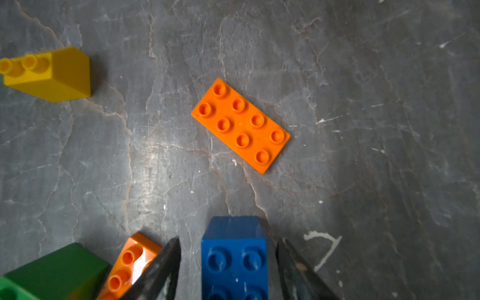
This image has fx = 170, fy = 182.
Measured at the fingertips, my distance to the glossy blue brick @ (233,257) is two centimetres.
